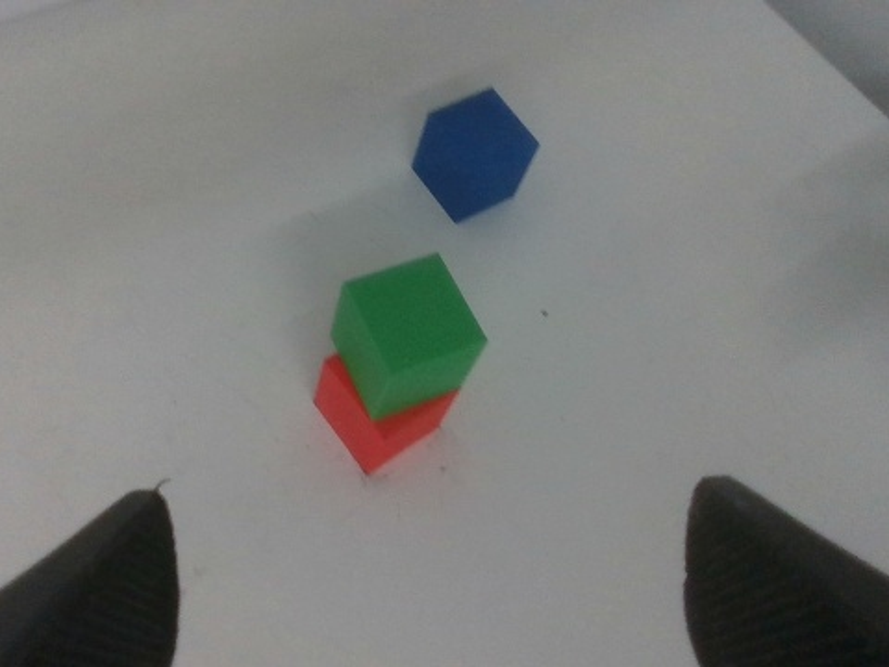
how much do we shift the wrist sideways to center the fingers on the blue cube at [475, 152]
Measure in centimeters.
right 4.2
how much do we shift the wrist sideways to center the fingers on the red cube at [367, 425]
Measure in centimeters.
left 1.9
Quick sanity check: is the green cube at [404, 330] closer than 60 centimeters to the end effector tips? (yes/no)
yes
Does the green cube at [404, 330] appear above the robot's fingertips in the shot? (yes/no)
yes
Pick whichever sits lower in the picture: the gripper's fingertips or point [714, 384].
the gripper's fingertips
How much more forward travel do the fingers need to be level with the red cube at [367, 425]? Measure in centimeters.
27.1
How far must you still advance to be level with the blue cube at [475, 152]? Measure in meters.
0.416
